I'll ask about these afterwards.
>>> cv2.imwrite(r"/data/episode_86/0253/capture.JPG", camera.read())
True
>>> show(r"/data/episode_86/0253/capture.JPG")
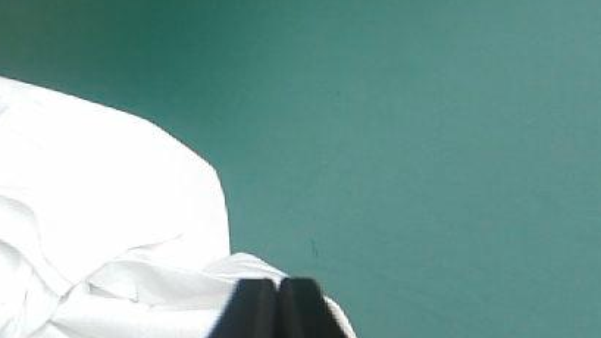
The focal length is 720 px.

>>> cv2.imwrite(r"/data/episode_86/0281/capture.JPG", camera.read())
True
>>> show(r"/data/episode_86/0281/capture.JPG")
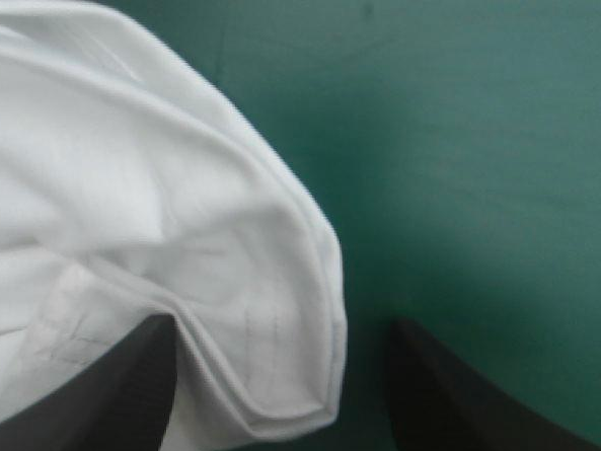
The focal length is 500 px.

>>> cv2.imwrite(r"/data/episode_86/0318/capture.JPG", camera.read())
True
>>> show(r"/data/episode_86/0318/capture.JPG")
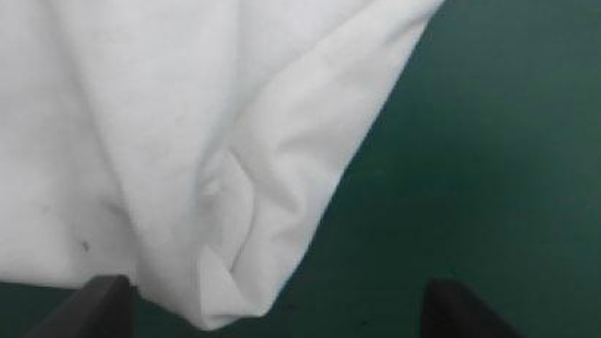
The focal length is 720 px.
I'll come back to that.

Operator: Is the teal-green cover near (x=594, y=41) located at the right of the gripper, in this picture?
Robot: yes
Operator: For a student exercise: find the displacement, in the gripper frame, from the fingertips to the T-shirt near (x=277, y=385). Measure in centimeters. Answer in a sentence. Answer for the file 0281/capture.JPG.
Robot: Move 0.1 cm left, 0.7 cm down and 0.4 cm back.
